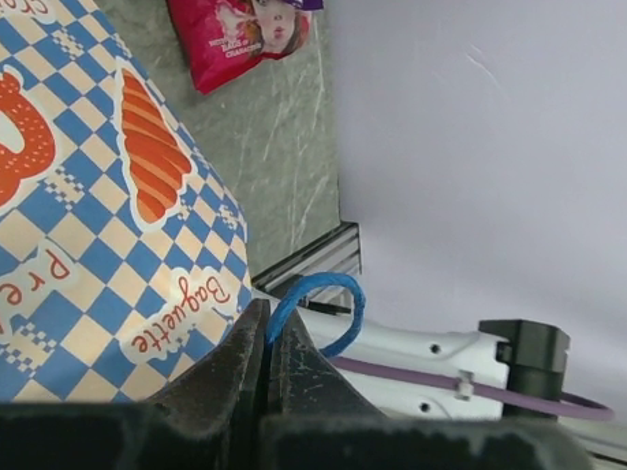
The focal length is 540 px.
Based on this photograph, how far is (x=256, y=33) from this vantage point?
1.721 feet

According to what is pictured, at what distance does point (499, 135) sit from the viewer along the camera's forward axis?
29.91 inches

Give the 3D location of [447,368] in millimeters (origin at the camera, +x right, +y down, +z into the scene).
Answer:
(79, 78, 315)

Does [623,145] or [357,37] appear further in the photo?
[357,37]

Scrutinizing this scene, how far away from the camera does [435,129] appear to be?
79.8cm

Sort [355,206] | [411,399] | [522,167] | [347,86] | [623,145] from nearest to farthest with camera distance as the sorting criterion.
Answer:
1. [411,399]
2. [623,145]
3. [522,167]
4. [347,86]
5. [355,206]

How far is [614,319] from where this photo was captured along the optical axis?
2.569ft

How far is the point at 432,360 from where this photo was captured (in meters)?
0.317

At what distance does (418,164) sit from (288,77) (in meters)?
0.252

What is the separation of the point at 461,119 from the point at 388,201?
17.3 cm

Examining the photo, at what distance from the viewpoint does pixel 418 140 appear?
81.5 cm

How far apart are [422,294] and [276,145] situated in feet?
1.265

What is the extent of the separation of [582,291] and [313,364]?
2.618ft

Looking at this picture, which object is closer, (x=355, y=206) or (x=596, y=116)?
(x=596, y=116)

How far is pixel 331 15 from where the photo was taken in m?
0.812

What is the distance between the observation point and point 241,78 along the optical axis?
61.3 centimetres

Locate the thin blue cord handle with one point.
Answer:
[320, 305]

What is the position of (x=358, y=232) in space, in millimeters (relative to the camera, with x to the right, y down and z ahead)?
(76, -3, 920)
